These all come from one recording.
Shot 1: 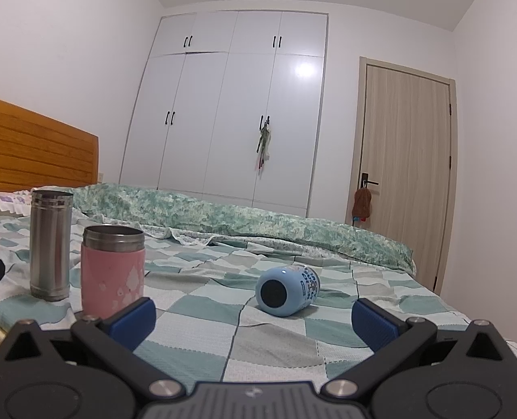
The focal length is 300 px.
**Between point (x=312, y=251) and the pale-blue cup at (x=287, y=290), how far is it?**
Approx. 0.66 m

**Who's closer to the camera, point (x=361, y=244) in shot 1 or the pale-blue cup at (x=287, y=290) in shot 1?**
The pale-blue cup at (x=287, y=290) in shot 1

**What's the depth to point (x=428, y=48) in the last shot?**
Approx. 2.24 m

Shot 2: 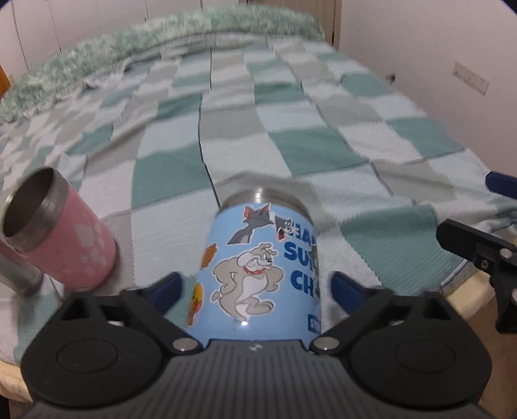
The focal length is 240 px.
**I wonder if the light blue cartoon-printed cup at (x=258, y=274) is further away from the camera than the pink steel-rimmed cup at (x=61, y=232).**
No

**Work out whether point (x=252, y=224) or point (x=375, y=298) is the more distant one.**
Point (x=252, y=224)

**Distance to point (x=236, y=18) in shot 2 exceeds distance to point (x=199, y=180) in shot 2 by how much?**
Approx. 0.41 m

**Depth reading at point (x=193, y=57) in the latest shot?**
Approx. 0.66 m

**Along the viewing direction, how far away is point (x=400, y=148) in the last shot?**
Approx. 0.30 m

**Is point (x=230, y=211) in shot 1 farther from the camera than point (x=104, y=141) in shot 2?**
Yes

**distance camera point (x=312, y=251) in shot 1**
Approx. 1.09 m

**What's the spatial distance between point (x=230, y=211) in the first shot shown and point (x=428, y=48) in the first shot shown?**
Approx. 2.53 m

